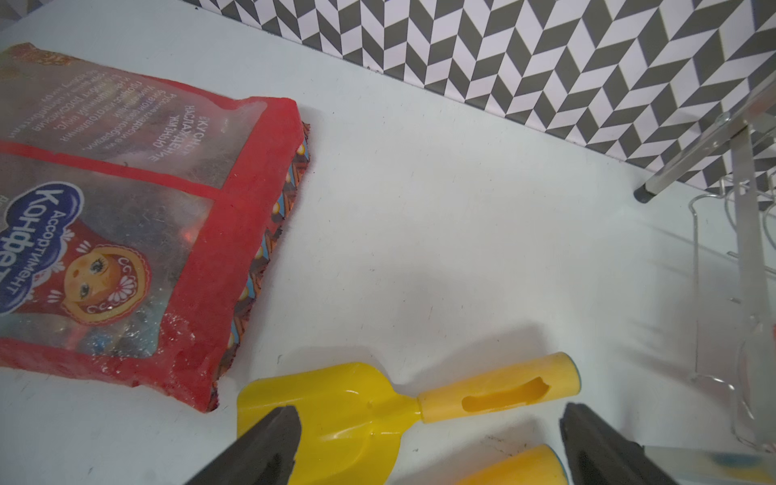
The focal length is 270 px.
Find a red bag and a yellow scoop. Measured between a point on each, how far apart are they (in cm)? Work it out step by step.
Red bag: pixel (243, 235), depth ≈ 17.6 cm
Yellow scoop: pixel (348, 411), depth ≈ 16.5 cm
Offset in the image plane ≈ 12.3 cm
Depth offset = 17.6 - 16.5 = 1.1 cm
Straight-line distance = √(offset in the image plane² + depth offset²) = √(12.3² + 1.1²) = 12.3 cm
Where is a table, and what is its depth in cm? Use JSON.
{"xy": [441, 209], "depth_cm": 25.8}
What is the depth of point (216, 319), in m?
0.156
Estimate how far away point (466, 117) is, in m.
0.320
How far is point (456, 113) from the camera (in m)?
0.321
